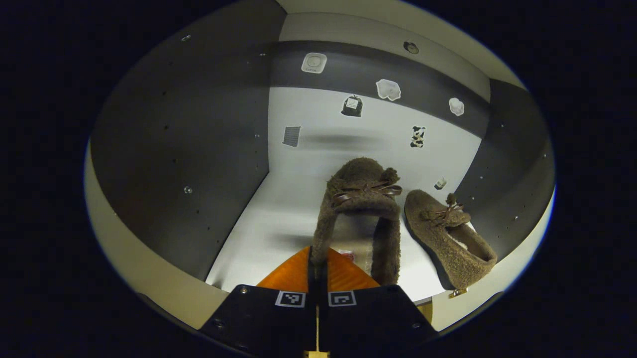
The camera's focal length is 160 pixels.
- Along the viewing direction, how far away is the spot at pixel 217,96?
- roughly 10.3 centimetres
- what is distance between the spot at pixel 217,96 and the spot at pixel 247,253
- roughly 19.5 centimetres
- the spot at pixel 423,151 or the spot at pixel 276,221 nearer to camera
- the spot at pixel 276,221
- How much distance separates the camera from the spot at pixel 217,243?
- roughly 14.4 centimetres
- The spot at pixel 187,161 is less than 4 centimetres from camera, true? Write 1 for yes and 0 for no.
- 0
